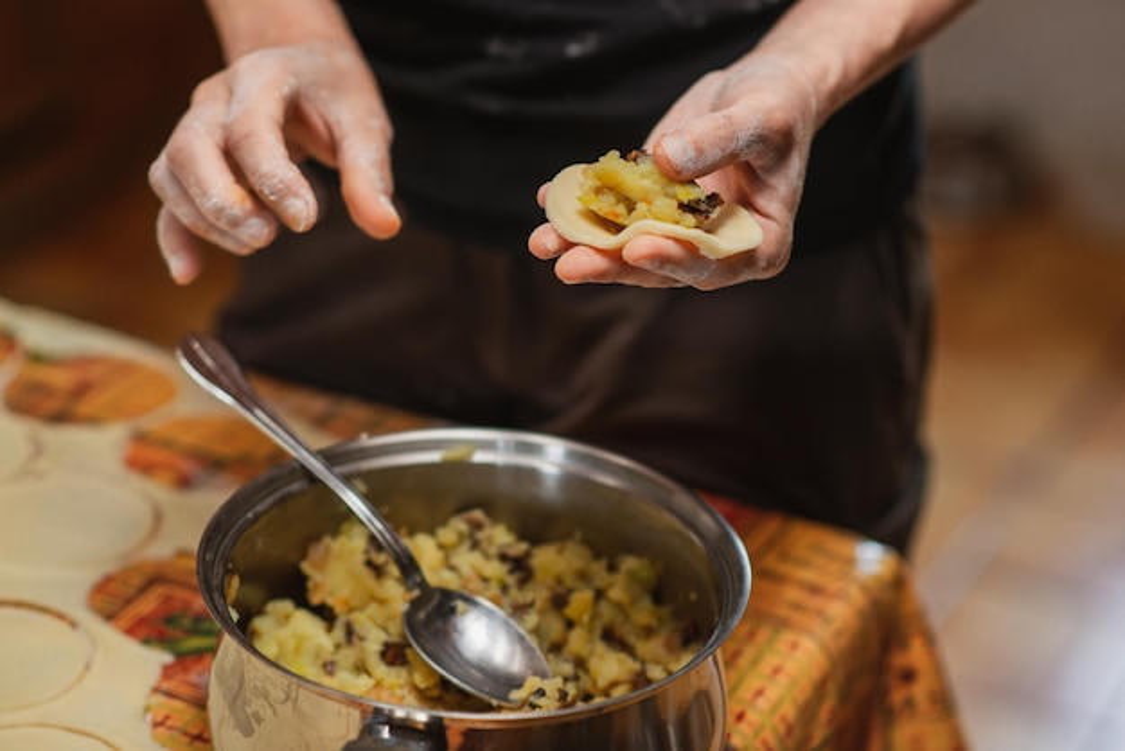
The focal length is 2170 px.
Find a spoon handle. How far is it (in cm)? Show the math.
Position in the image: (275, 428)
Endpoints: (184, 338), (426, 583)
Apparent span = sqrt((426 - 184)^2 + (583 - 338)^2) = 344 px
Actual span ≈ 13.0 cm
Distance from the camera = focal length * actual span / apparent span = 2170 * 13.0 / 344 = 82.0 cm
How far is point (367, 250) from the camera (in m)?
1.06
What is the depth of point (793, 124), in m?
0.80
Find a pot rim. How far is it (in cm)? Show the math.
Position in the image: (439, 450)
Endpoints: (202, 536), (746, 568)
Apparent span = sqrt((746 - 202)^2 + (568 - 536)^2) = 545 px
Actual span ≈ 19.7 cm
Distance from the camera = focal length * actual span / apparent span = 2170 * 19.7 / 545 = 78.4 cm
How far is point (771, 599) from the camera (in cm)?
86.8
